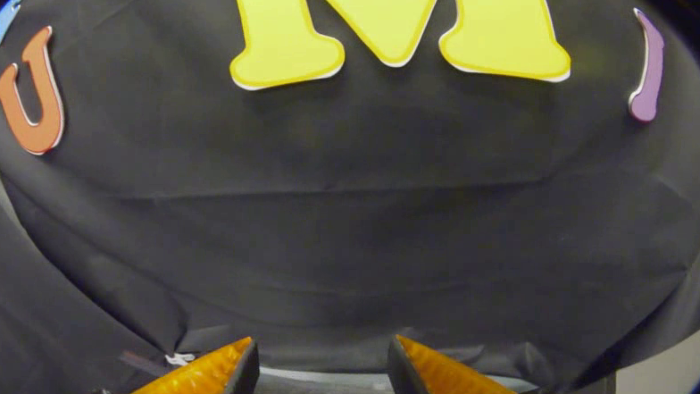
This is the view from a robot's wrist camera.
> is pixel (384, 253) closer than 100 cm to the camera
Yes.
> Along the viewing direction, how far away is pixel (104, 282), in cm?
58.9 cm.
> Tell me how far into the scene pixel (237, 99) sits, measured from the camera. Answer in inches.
12.0 in.
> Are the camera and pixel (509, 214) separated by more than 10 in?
Yes.
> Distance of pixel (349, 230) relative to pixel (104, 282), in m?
0.784 m.
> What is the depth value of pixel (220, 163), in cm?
36.9 cm.
